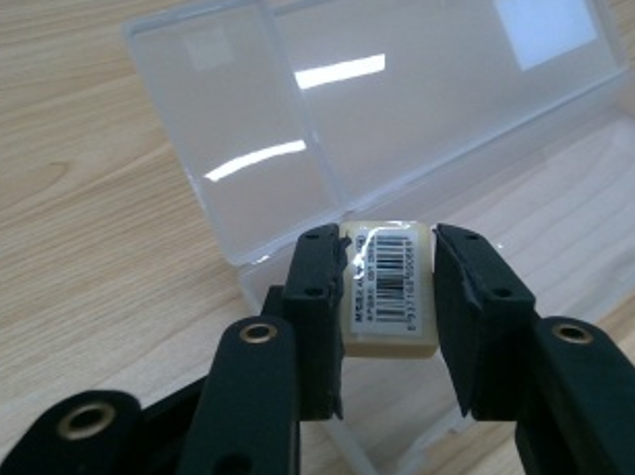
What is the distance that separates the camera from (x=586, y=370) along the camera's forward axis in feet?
0.20

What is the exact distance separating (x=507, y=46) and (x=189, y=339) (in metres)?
0.17

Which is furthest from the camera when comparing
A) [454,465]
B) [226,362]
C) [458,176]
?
[458,176]

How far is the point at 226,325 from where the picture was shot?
147 mm

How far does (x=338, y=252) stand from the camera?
0.10m

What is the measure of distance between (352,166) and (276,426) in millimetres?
109

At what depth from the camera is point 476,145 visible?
0.17 metres

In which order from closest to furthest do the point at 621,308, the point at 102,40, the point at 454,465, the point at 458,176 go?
the point at 454,465 < the point at 621,308 < the point at 458,176 < the point at 102,40

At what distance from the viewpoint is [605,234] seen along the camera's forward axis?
0.17 metres

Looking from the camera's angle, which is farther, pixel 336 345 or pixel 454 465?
pixel 454 465

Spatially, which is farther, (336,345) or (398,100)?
(398,100)

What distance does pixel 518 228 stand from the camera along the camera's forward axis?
0.17 m

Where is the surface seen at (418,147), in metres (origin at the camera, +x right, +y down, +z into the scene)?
(0.037, -0.033, 0.163)

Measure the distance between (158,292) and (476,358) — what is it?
0.11 meters

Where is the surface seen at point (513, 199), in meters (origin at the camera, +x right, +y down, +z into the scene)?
(0.081, -0.016, 0.181)

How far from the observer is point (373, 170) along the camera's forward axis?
0.15 metres

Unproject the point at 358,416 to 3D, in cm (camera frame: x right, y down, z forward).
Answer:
(1.2, 5.2, 12.9)

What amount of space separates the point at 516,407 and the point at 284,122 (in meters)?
0.10

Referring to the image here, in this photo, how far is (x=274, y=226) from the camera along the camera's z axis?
0.14 metres

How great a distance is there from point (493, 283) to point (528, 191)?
0.411 feet

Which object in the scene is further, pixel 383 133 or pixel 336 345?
pixel 383 133

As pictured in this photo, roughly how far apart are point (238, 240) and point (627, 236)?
0.15 meters

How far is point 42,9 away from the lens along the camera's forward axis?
0.898 ft
